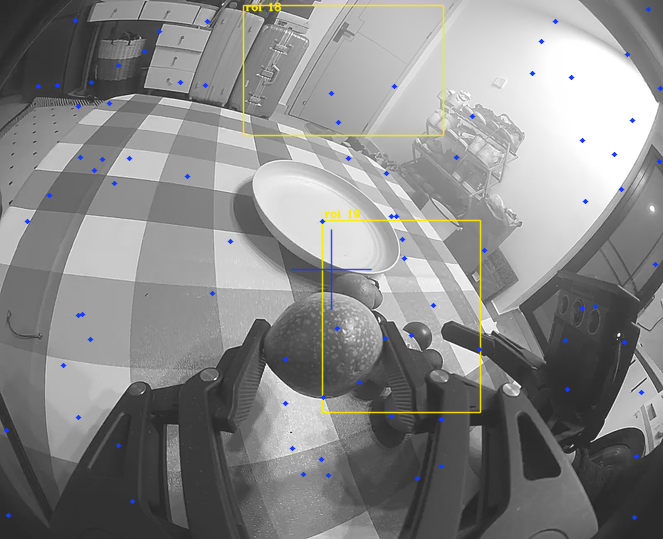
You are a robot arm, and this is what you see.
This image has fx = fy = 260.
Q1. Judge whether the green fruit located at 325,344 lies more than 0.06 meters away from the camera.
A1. Yes

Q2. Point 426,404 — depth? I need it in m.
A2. Around 0.064 meters.

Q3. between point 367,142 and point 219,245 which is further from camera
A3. Point 367,142.

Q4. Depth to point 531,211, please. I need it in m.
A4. About 1.360 meters.

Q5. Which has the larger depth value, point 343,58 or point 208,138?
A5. Point 343,58.

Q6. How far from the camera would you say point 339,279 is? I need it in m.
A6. About 0.246 meters from the camera.

